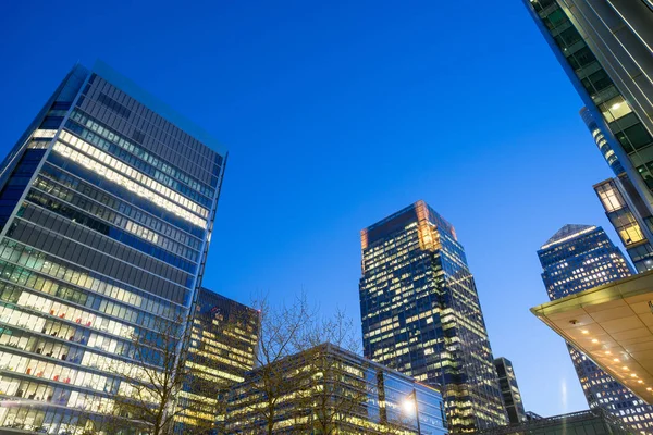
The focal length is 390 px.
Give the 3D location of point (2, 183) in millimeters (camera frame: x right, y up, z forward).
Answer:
(-66809, 7074, 79938)

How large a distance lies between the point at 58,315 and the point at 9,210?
73.3 ft

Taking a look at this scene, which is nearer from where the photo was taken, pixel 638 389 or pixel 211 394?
pixel 211 394

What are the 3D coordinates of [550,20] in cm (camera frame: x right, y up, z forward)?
(2497, 2205, 4325)

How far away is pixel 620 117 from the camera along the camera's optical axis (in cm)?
3291

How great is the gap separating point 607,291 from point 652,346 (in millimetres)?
7938

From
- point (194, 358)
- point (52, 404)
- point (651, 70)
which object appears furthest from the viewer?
point (52, 404)

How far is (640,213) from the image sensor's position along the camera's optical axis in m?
55.3

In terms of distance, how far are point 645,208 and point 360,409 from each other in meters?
49.5

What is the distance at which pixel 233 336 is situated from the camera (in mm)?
23203

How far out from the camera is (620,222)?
7425 centimetres

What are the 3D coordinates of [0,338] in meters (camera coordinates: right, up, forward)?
(-54.85, -20.42, 65.19)

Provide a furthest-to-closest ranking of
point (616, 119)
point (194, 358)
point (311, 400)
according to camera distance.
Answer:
1. point (616, 119)
2. point (194, 358)
3. point (311, 400)

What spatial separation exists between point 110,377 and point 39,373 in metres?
12.5

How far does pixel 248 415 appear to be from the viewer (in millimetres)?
27156

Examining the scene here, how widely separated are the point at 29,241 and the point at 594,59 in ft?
307

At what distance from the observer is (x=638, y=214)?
56.6 m

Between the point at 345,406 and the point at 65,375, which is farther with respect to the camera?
the point at 65,375

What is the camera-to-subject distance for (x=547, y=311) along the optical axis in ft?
61.2

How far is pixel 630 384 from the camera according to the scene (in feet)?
91.9

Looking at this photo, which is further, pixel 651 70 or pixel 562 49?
pixel 562 49

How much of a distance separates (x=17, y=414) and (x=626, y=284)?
8207 centimetres

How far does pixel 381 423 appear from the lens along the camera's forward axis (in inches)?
1029
